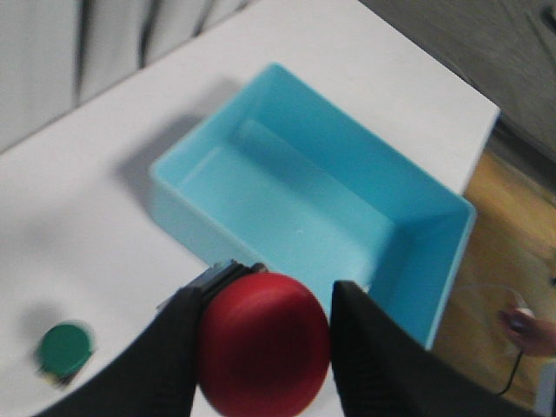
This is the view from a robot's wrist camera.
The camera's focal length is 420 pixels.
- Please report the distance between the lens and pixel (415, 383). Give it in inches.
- 2.7 in
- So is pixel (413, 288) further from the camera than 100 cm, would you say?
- Nope
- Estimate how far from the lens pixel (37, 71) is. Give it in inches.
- 15.1 in
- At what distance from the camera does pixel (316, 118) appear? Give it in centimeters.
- 55.6 cm
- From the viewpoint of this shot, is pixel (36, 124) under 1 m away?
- Yep
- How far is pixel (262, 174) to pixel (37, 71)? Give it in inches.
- 10.9 in
